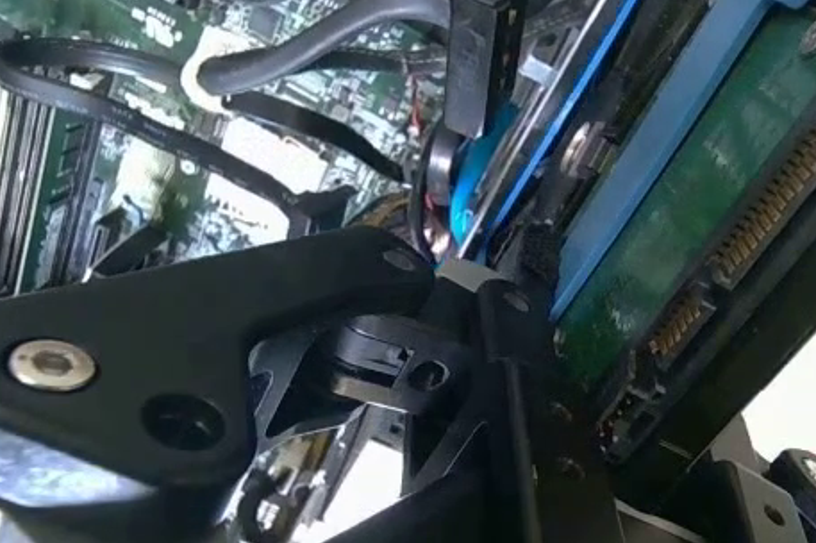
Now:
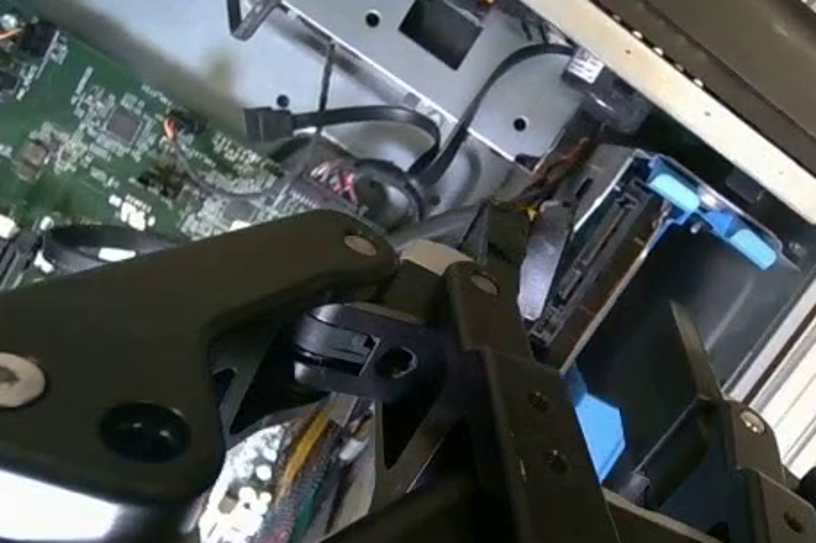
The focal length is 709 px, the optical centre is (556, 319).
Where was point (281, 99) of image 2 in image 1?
out of view
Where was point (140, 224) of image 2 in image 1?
[167, 40]
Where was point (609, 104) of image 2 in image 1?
out of view
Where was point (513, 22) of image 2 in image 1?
out of view
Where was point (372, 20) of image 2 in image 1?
out of view
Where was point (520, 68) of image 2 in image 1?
out of view
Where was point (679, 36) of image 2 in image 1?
out of view
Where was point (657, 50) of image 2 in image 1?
out of view
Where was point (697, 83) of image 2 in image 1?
out of view
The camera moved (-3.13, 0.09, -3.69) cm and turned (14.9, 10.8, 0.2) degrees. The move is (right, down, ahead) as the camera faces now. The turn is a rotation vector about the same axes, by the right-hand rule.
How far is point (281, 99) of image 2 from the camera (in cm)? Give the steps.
Same point in image 1: out of view, so can't triangulate
Estimated depth ≈ 32.5 cm
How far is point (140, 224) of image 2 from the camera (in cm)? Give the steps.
Same point in image 1: (167, 40)
Lens distortion: small
Corrected for the turn = (167, 40) rotated by (-14.9, -10.8, -0.2) degrees = (6, 217)
Parallax in x = 6 - 140 = -134 px
Pixels from centre = 6 - 556 = -550 px
Depth = (focal length × move right - pixels from centre × move ahead) / parallax = (709 × (-3.13) - (-550) × (-3.69)) / (-134) = (-2219.17 - 2029.5) / (-134) = -4248.67 / (-134) = 31.7 cm
